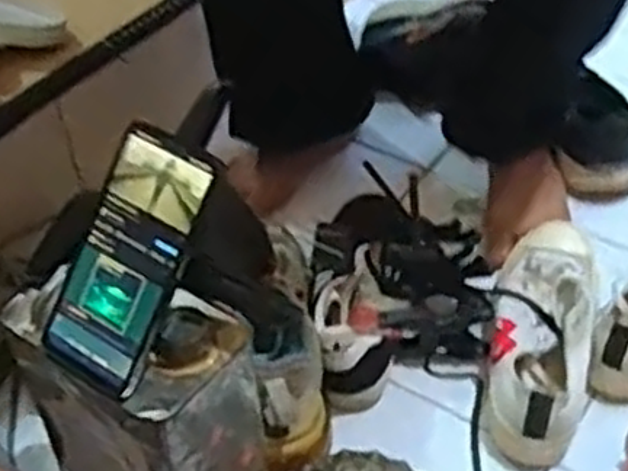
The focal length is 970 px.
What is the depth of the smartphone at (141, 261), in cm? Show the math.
Edge pixels: (177, 142), (79, 378)
Physical size across the view ≈ 16.5 cm
Apparent size = √((177 − 79)² + (378 − 142)²) = 256 px
Distance from the camera = focal length × physical size ÷ apparent size = 970 × 16.5 ÷ 256 = 62.5 cm
